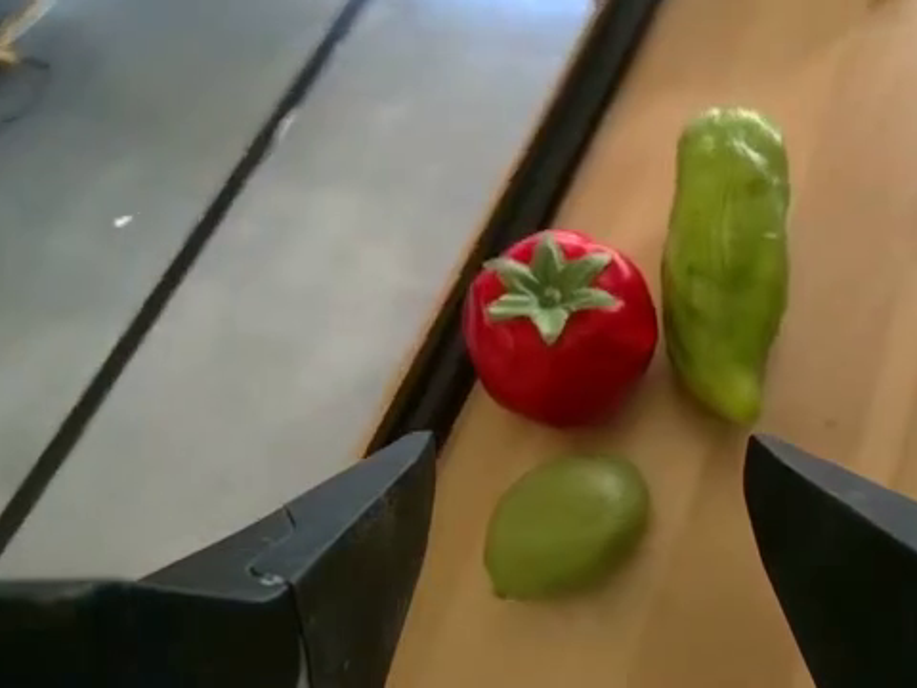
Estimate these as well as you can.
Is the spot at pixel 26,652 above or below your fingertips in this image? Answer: Below
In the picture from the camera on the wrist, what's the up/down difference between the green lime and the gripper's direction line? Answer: 6 cm down
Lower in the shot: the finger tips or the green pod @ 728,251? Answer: The finger tips
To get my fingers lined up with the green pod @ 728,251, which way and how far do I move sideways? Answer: 5 cm right
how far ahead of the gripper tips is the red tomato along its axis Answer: 9 cm
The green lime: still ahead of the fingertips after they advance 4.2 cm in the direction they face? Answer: Yes
